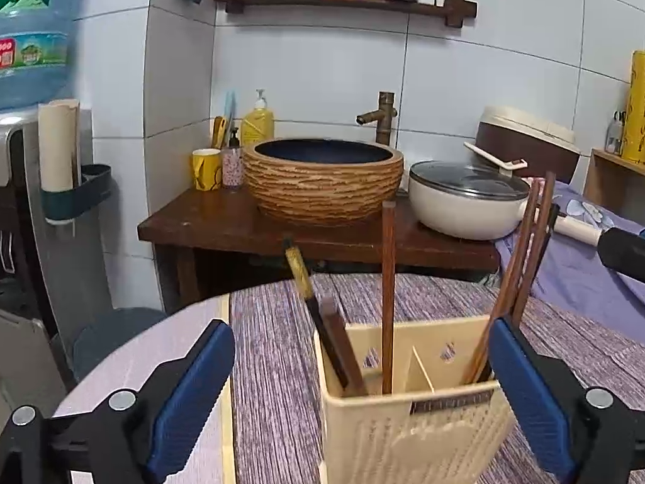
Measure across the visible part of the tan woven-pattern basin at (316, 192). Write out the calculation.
Physical size ≈ 34.2 cm
Edges: (245, 181), (399, 181)
Size in the image = 399 - 245 = 154 px
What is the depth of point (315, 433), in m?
0.326
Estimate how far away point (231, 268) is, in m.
0.954
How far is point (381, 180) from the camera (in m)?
0.819
